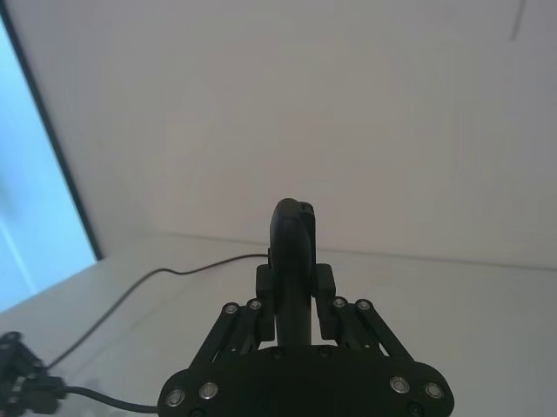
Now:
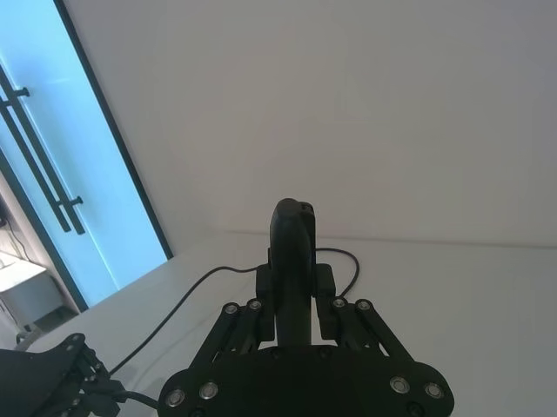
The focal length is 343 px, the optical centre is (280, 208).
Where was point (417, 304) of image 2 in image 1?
hidden
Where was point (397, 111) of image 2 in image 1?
[336, 131]
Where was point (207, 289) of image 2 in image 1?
[145, 291]
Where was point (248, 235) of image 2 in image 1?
[188, 239]
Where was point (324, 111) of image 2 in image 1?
[270, 124]
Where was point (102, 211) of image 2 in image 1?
[21, 206]
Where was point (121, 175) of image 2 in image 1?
[49, 169]
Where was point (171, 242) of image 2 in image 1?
[101, 243]
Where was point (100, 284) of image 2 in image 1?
[12, 286]
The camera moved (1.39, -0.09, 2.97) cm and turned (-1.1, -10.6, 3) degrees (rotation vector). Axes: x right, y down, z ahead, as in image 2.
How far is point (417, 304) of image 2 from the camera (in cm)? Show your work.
Match in image 1: hidden, so can't triangulate
Depth: about 45.6 cm
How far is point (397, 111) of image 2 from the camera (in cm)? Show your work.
Match in image 1: (336, 131)
Lens distortion: small
Corrected for the turn = (336, 131) rotated by (1.1, 10.6, -3) degrees = (400, 115)
Parallax in y = 115 - 111 = 4 px, too small to triangulate
Depth: about 53.2 cm
